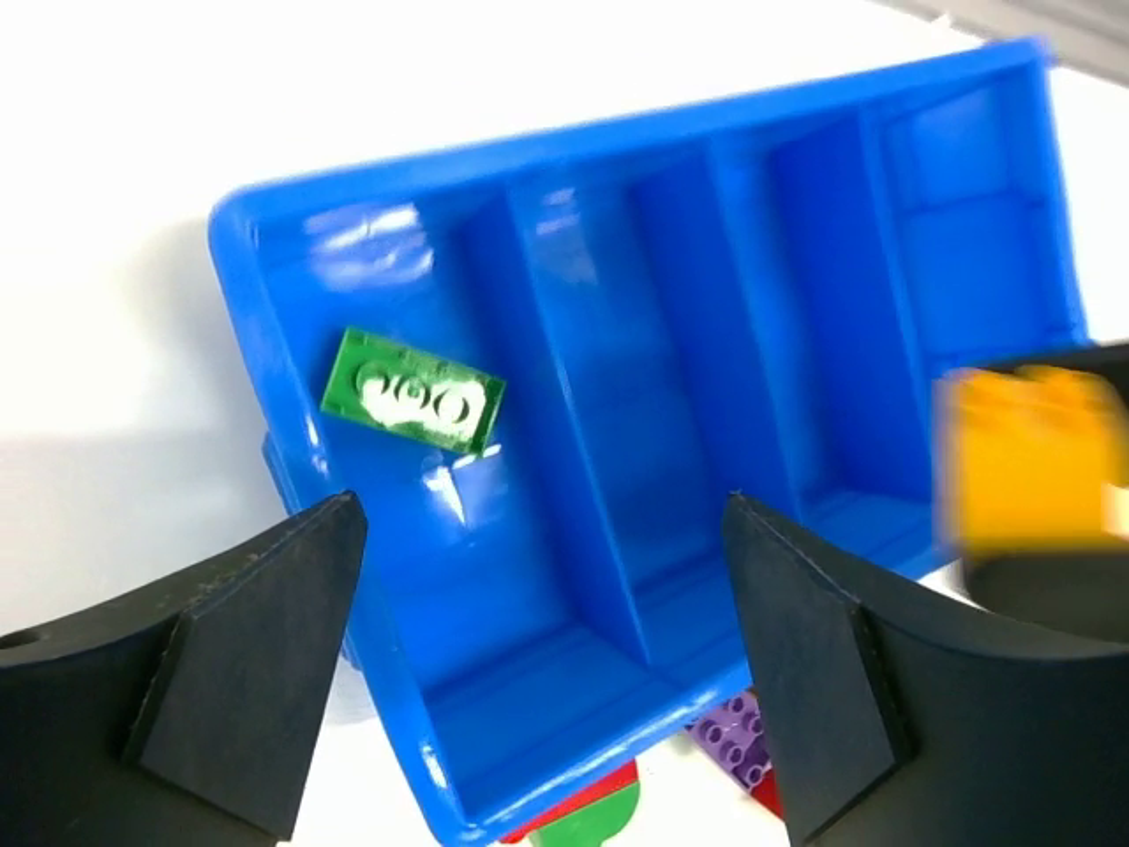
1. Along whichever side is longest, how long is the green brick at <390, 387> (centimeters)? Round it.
6 cm
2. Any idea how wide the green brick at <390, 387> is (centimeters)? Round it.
3 cm
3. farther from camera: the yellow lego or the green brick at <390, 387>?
The green brick
